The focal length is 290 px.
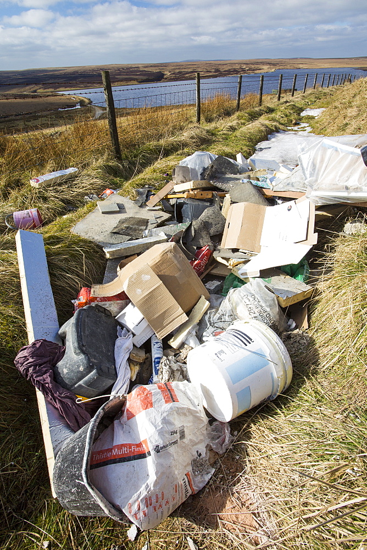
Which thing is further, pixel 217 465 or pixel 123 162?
pixel 123 162

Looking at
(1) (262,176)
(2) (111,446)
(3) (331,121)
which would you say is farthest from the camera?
(3) (331,121)

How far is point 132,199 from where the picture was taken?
4590 mm

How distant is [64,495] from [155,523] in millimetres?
484

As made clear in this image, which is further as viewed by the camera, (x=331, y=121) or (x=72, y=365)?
(x=331, y=121)

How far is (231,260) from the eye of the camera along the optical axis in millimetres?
3045

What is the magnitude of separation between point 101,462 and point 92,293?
1426 millimetres

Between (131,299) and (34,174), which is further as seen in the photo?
(34,174)

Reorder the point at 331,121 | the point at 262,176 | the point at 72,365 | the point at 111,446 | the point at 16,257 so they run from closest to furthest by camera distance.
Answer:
the point at 111,446 → the point at 72,365 → the point at 16,257 → the point at 262,176 → the point at 331,121

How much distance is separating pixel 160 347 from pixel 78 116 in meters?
7.16

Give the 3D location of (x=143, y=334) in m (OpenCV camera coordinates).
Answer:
(-0.33, 0.49, 2.41)

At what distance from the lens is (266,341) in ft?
6.43

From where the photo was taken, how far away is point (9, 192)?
4.72 m

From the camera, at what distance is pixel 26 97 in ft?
10.7

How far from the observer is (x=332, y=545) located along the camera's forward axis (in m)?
1.26

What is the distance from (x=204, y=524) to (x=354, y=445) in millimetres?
893

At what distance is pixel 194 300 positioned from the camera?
2.62m

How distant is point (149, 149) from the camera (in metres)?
6.91

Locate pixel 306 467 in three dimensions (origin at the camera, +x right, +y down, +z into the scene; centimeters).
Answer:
(65, 103, 156)

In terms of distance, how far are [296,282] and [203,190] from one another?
7.37ft

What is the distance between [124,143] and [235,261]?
520cm

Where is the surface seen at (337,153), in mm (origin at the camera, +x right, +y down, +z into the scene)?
(1651, -1303, 3150)

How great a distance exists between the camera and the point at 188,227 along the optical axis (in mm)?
3408
